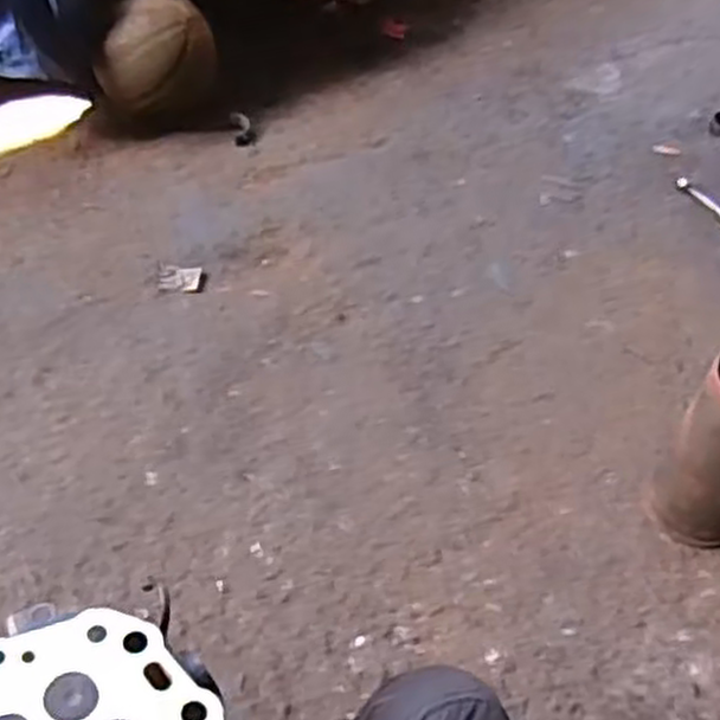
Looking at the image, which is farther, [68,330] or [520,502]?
[68,330]

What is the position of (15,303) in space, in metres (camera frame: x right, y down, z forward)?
(-0.556, -0.088, 1.509)

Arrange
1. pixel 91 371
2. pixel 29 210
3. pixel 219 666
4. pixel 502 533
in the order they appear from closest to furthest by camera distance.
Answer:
pixel 219 666
pixel 502 533
pixel 91 371
pixel 29 210

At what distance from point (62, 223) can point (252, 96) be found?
1.906 feet

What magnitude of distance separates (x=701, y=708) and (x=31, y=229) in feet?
4.204

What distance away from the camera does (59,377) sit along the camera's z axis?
139.8 centimetres

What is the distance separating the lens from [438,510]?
1279 mm

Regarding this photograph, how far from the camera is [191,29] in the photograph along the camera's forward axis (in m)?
1.753

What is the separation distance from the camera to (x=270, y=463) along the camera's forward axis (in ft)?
4.232

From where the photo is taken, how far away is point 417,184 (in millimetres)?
1776

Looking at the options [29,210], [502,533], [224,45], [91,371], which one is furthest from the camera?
[224,45]

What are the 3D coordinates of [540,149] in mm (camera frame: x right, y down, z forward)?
(352, -406, 1899)

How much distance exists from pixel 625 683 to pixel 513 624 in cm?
15.1

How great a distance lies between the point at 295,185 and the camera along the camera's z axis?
172.1 centimetres

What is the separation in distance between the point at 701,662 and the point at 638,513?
22.7cm

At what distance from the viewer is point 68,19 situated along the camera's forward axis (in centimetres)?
171.3

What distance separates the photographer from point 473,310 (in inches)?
61.43

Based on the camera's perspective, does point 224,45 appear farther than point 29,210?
Yes

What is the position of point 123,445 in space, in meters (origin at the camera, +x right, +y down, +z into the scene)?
(-0.329, 0.120, 1.282)

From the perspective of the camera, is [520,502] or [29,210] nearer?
[520,502]

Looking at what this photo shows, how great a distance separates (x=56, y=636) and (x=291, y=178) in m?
1.292

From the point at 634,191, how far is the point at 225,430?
0.963 m

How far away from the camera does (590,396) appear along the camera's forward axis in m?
1.455
